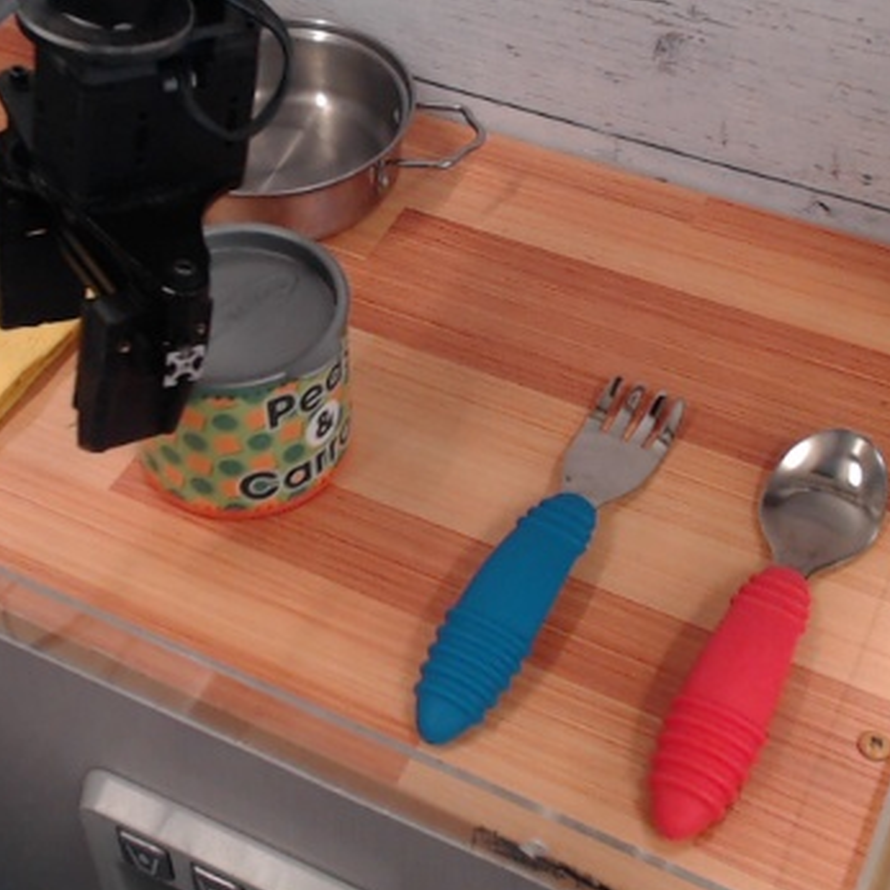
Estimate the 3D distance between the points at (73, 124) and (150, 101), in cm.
1.8
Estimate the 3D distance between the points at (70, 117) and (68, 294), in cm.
9.1
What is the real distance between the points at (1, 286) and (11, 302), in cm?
0.7
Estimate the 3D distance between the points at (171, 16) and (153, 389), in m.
0.095
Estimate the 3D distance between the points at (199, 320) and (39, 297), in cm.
7.8
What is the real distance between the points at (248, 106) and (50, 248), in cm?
8.0
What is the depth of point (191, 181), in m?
0.383
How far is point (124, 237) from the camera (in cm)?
36.1
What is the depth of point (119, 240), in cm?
36.0
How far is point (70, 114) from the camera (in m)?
0.357
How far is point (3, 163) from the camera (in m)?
0.404
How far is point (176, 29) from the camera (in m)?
0.348
